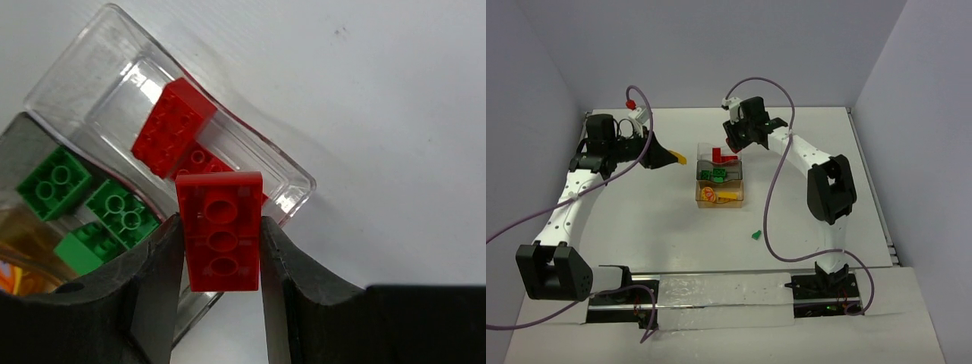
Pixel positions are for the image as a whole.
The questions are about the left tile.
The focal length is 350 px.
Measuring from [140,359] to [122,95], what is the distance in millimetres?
221

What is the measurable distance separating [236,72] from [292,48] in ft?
0.148

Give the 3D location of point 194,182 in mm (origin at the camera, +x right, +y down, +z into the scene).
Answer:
(-18, 0, 128)

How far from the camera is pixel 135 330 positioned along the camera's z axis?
0.076 meters

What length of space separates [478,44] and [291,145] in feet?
0.509

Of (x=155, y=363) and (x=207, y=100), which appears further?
(x=207, y=100)

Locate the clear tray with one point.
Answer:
[112,22]

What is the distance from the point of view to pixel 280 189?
266 mm

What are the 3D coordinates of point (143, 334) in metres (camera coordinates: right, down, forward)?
(-0.024, 0.036, 0.083)

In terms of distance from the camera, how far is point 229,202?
134 mm

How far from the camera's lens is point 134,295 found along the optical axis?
2.98 inches

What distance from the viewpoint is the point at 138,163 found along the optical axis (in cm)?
26.5

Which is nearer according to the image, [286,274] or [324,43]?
[286,274]

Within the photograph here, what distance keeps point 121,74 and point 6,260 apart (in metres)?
0.149

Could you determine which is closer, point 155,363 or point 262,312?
point 155,363

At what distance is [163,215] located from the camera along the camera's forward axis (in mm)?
249

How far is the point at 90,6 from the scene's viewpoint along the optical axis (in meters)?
0.259

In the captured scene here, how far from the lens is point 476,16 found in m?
0.257

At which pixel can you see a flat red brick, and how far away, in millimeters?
(220, 230), 137 millimeters
